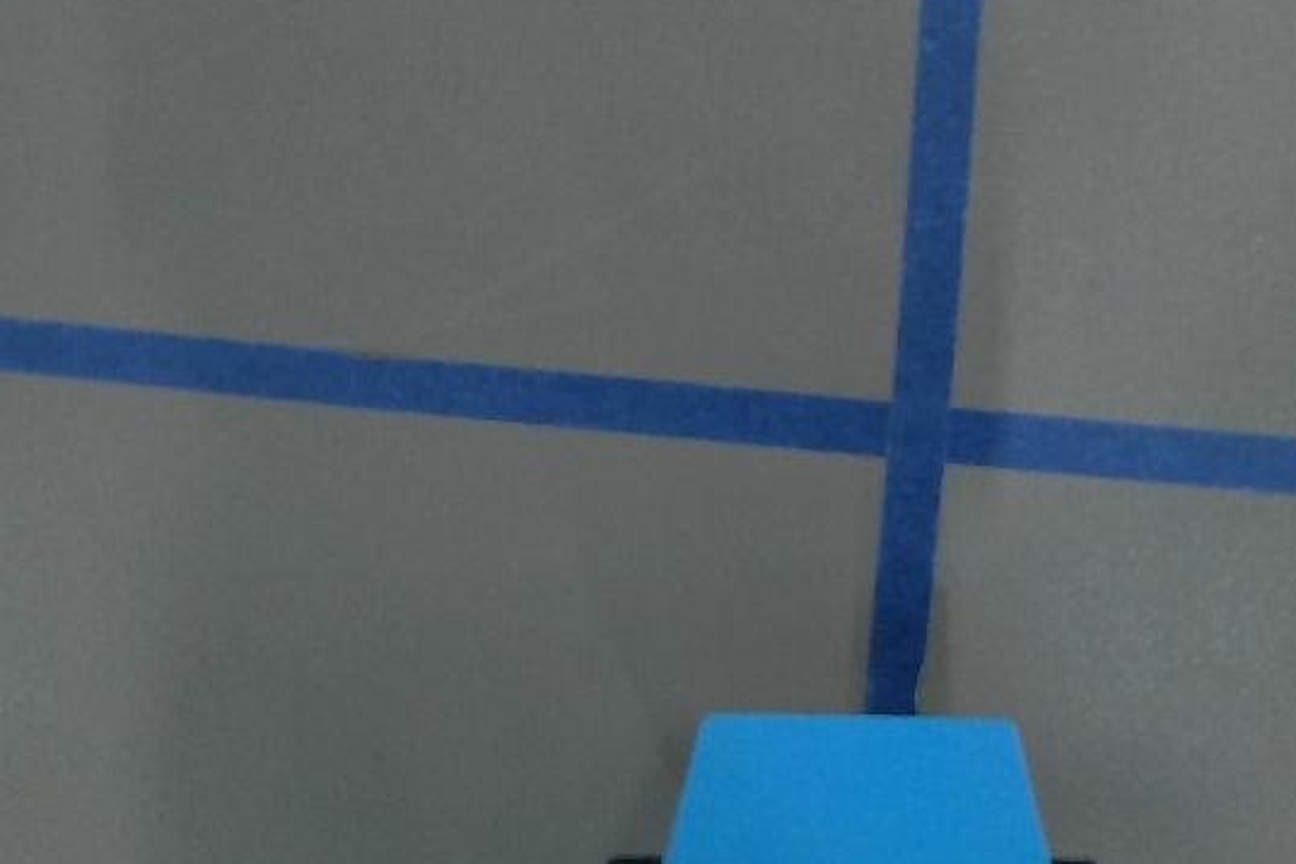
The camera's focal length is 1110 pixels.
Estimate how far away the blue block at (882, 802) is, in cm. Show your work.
Actual size ≈ 4.6 cm
Endpoints: (681, 802), (1034, 802)
Apparent size = 1034 − 681 = 353 px
Depth = focal length × actual size / apparent size = 1110 × 4.6 / 353 = 14.5 cm
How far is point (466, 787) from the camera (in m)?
0.207
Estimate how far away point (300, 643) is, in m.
0.205
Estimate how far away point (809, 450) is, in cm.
19.4
